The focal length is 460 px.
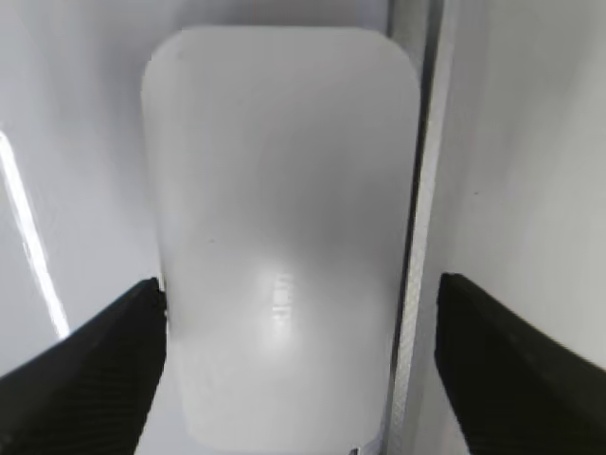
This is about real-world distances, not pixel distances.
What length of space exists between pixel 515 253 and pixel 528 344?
106 mm

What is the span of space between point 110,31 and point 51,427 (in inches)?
4.48

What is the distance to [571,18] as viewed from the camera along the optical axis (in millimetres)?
145

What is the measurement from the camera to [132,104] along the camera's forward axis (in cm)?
15.0

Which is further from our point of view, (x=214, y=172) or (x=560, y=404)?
(x=214, y=172)

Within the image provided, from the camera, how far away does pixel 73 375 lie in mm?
77

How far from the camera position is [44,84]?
14.7 cm

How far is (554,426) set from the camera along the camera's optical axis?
6.7 centimetres

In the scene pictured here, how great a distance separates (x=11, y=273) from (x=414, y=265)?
15.3 cm

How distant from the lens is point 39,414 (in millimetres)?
67

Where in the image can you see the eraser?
(279, 237)

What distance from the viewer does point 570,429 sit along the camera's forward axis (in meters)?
0.06

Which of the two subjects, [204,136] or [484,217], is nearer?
[204,136]

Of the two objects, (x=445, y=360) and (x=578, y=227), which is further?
(x=578, y=227)

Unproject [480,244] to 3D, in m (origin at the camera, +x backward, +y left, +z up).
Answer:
(-0.179, -0.067, -0.013)

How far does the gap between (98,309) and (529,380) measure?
160 millimetres

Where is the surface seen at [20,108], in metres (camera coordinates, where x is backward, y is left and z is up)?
(-0.150, 0.091, 0.033)

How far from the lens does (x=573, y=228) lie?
0.581 ft
